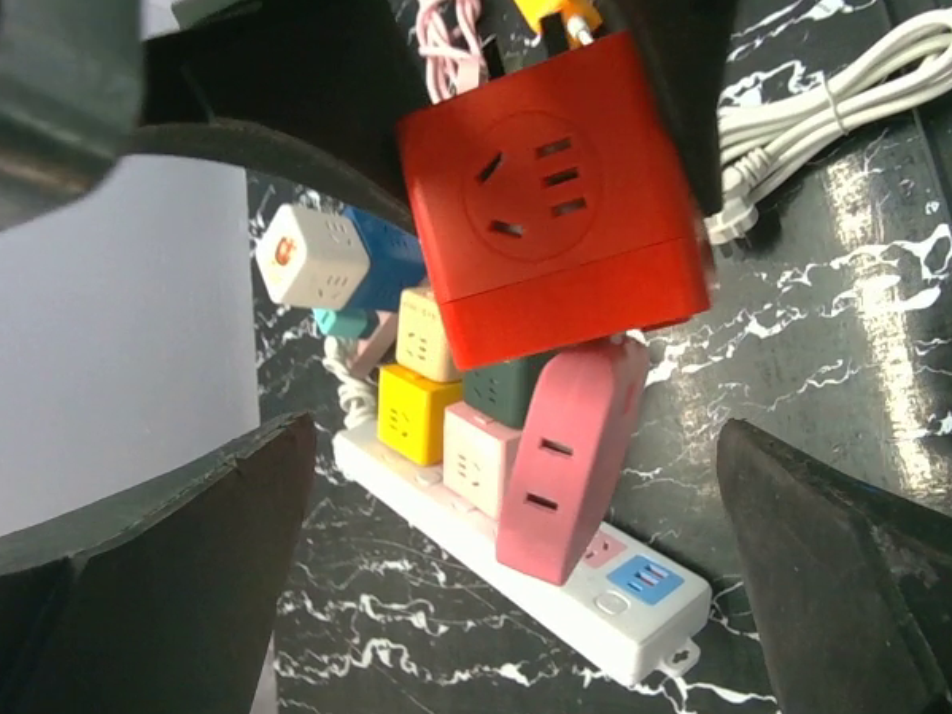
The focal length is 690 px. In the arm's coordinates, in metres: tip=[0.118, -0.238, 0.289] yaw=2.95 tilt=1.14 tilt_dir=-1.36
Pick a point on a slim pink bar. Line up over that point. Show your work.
Slim pink bar: at (588, 387)
Spot straight below the gripper: (515, 431)
Gap right in the image ≈ 0.016 m
Gap up in the image ≈ 0.009 m
Image right, in the arm's axes = (cos(yaw), sin(yaw)) = (cos(2.95), sin(2.95)) = (-0.982, 0.190)
Image up, in the arm's axes = (-sin(yaw), cos(yaw)) = (-0.190, -0.982)
Move = gap right × image right + gap up × image up = 0.016 × (-0.982, 0.190) + 0.009 × (-0.190, -0.982) = (-0.017, -0.006) m
New position = tip + move = (0.118, -0.238) + (-0.017, -0.006) = (0.101, -0.244) m
Distance to move = √((-0.017)² + (-0.006)²) = 0.018 m
Lined up already (within 0.02 m)? 0.018 < 0.02, so yes
